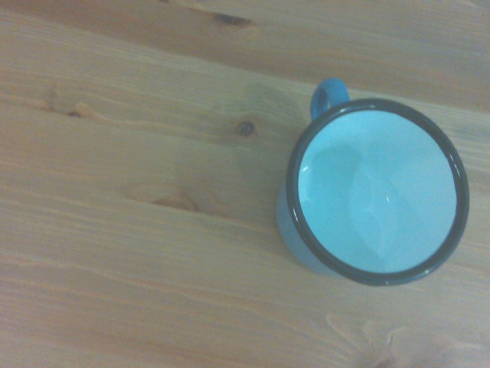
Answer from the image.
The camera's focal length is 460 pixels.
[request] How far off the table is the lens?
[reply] Approx. 0.294 m.
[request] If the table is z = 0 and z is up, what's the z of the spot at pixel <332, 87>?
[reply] Approx. 0.060 m.
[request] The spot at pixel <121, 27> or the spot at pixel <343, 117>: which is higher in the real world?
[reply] The spot at pixel <343, 117>.
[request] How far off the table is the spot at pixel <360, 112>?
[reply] Approx. 0.077 m.
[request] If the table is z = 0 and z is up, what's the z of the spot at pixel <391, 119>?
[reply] Approx. 0.074 m.
